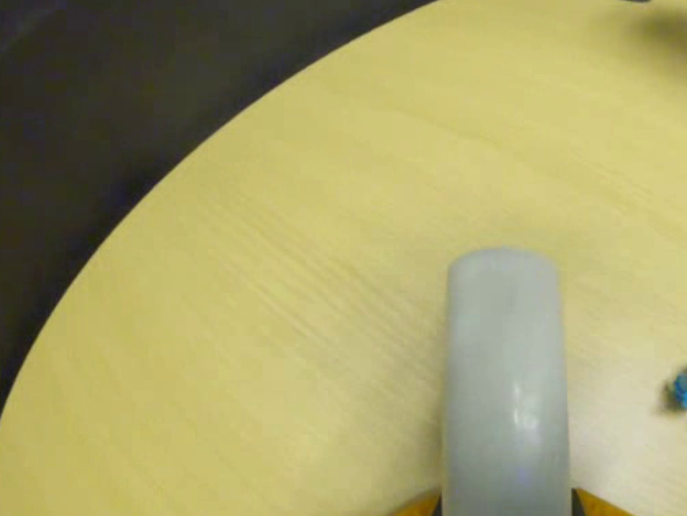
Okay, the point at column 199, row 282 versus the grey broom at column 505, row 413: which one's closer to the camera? The grey broom at column 505, row 413 is closest.
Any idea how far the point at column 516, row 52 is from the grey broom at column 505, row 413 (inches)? 12.0 inches
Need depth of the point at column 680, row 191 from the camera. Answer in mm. Close to 184 millimeters.
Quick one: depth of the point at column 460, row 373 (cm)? It's about 12.8 centimeters away.
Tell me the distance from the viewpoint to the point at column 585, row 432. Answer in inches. Estimated at 5.6 inches.
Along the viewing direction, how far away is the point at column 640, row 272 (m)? Roughly 0.170 meters from the viewpoint.
